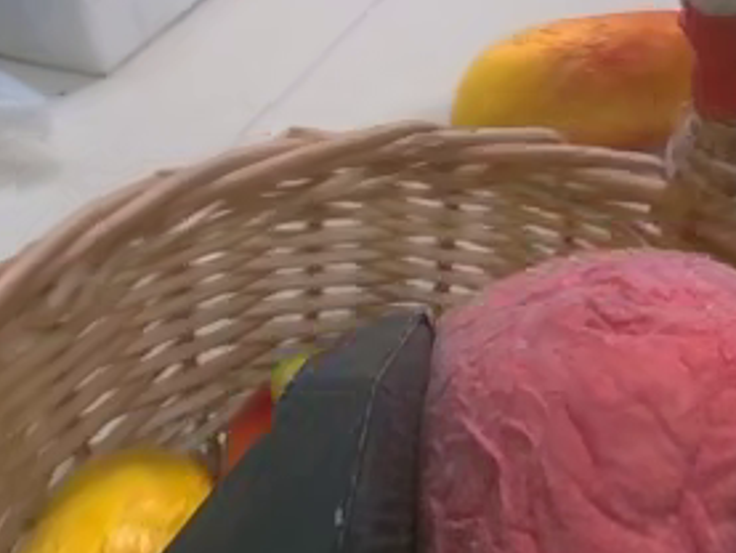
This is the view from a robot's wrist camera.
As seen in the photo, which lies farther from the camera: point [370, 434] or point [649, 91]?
point [649, 91]
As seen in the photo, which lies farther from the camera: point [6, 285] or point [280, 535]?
point [6, 285]
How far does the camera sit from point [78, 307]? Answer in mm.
around 248 mm
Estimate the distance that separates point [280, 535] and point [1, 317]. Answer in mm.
around 182 mm
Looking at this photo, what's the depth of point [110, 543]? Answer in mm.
around 235 mm
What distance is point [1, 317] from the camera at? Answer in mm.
around 233 mm
